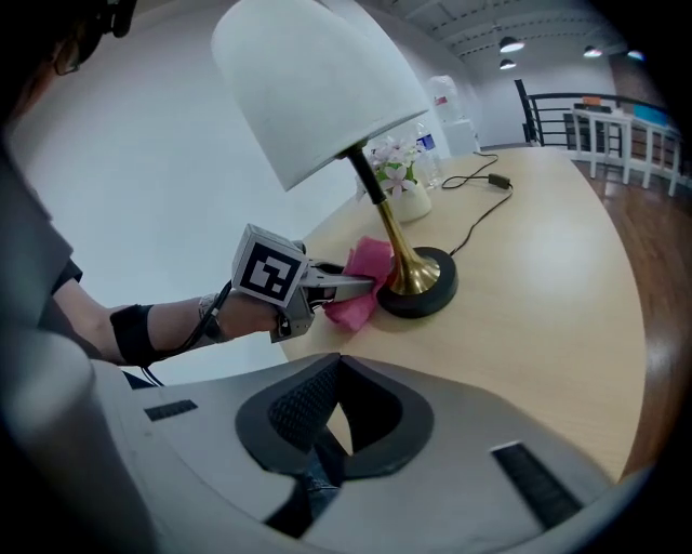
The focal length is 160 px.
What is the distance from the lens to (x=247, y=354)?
0.734 meters

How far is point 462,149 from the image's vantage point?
1.198 m

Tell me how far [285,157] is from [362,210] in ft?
1.931

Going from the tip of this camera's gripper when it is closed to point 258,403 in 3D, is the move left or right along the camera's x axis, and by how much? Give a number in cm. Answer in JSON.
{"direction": "left", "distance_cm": 2.7}

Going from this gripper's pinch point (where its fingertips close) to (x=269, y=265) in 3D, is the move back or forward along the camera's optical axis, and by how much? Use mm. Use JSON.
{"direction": "forward", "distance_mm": 56}

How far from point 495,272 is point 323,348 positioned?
291mm

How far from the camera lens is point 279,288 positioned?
17.3 cm

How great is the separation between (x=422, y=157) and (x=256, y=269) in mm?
569

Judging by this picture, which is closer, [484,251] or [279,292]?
[279,292]

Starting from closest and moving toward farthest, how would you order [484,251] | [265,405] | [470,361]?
[265,405] → [470,361] → [484,251]

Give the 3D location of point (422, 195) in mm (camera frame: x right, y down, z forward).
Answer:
(197, -199, 363)

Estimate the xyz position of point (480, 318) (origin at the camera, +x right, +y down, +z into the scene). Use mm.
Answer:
(166, 54, 160)

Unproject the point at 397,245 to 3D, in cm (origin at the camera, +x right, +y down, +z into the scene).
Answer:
(7.0, -3.8, 20.6)

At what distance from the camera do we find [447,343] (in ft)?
0.543

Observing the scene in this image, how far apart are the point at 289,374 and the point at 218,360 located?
3.030ft

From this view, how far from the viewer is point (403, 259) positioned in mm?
215

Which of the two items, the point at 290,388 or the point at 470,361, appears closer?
the point at 290,388

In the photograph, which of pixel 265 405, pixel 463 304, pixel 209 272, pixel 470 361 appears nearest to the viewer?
pixel 265 405

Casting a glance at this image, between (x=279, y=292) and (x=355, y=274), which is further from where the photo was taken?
(x=355, y=274)

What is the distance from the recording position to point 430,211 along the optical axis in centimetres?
38.2

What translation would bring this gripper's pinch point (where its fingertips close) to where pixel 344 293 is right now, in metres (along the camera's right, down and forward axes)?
(0.008, -0.026, 0.124)

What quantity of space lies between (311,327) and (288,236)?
0.588 metres

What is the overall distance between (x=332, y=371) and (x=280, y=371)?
32 mm

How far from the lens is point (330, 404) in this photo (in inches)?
3.46

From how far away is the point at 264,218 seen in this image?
2.274ft

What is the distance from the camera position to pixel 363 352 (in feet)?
0.710

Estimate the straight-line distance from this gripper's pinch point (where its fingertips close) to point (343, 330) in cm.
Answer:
16.4
